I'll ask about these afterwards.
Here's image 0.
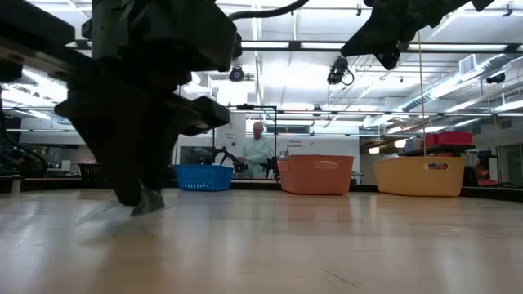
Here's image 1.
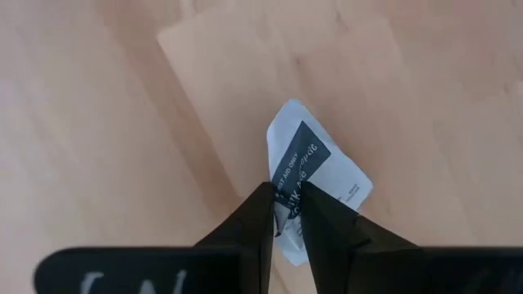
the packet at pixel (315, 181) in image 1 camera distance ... 10.6 cm.
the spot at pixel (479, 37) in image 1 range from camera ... 11.5 cm.
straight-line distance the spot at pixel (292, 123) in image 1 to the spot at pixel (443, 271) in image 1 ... 7.4 cm.
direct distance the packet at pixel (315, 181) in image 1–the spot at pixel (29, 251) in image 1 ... 12.8 cm.
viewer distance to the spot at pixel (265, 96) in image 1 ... 11.3 cm.
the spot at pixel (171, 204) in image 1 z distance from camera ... 11.7 cm.
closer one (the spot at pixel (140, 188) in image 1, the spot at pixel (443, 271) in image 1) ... The spot at pixel (443, 271) in image 1.
